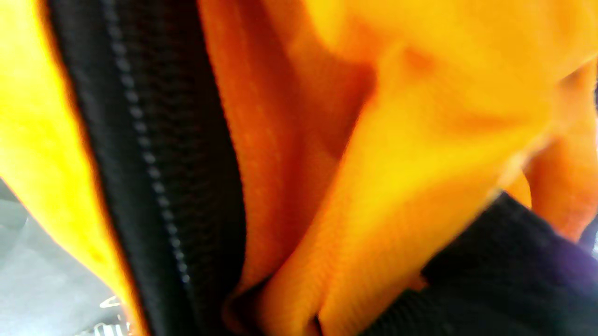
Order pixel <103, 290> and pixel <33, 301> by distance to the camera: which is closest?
pixel <33, 301>

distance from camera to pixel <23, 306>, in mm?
~437 millimeters

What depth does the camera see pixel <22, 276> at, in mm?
~431 millimeters

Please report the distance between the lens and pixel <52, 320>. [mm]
~469 millimeters

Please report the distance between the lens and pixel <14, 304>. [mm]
~428 millimeters

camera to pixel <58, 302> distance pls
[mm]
~471 millimeters

